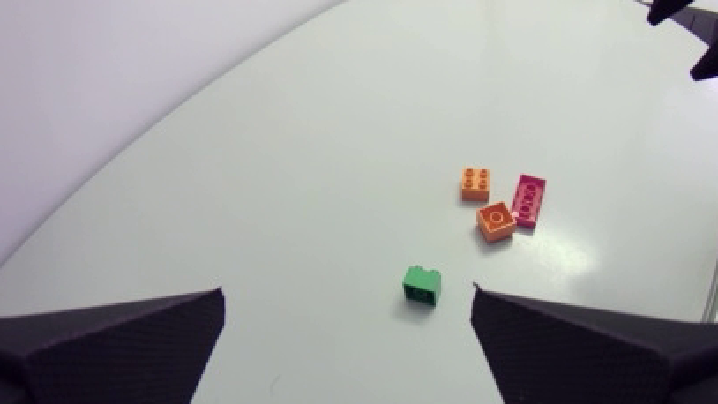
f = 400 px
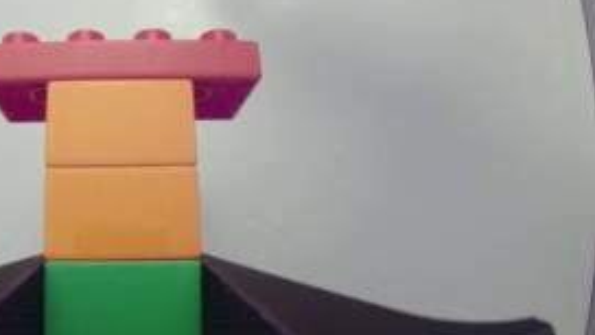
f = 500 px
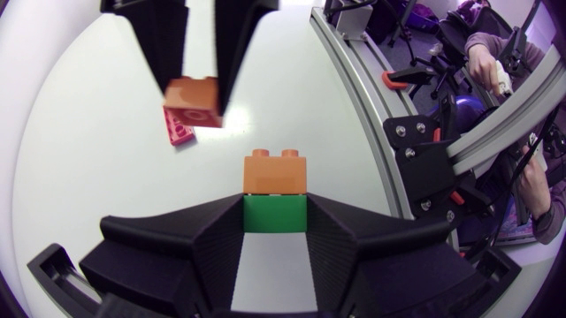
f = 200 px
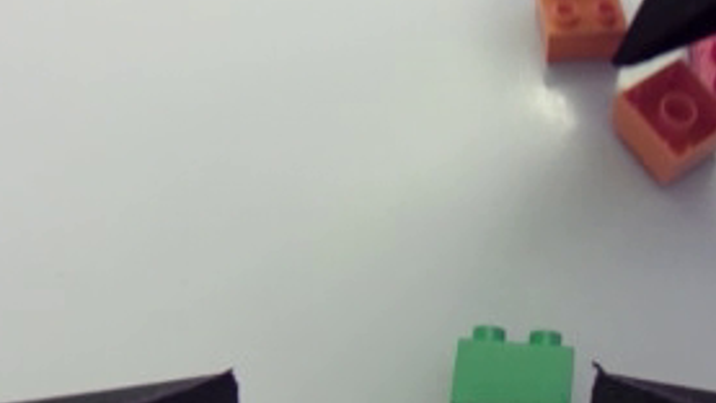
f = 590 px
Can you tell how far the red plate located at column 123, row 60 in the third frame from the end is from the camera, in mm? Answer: About 104 mm.
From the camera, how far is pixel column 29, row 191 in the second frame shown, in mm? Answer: It's 175 mm away.
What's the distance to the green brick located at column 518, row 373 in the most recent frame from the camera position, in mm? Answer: The camera is 143 mm from the green brick located at column 518, row 373 in the most recent frame.
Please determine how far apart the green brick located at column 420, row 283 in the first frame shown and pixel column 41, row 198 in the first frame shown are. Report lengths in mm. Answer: Somewhere around 695 mm.
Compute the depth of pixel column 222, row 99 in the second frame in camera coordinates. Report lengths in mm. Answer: 120 mm or so.
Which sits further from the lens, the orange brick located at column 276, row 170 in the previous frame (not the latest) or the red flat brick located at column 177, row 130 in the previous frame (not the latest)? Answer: It's the red flat brick.
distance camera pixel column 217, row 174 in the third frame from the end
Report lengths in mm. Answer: Estimated at 194 mm.
